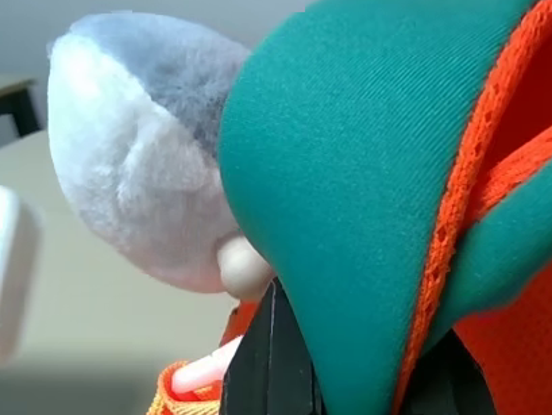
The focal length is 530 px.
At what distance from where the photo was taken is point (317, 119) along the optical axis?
7.5 cm

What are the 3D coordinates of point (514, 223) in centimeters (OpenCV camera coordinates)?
(3.1, 0.2, 6.7)

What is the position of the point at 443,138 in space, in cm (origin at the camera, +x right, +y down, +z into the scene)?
(2.2, -0.9, 6.8)

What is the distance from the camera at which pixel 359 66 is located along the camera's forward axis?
2.93 inches

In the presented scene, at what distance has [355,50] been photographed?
0.248 ft

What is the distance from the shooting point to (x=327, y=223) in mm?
74

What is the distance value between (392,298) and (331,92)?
1.16 inches

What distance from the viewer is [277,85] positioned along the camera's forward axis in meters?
0.078

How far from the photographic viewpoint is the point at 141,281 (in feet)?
1.609

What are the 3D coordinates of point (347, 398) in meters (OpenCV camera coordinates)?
(0.010, 0.028, 0.075)

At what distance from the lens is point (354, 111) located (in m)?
0.073

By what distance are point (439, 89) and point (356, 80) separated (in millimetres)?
11

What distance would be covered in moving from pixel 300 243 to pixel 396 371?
0.022m

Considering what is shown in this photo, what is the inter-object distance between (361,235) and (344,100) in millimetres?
19

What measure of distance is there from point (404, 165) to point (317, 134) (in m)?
0.013

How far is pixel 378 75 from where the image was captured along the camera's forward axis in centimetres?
7.3

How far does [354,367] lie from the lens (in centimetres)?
7.4
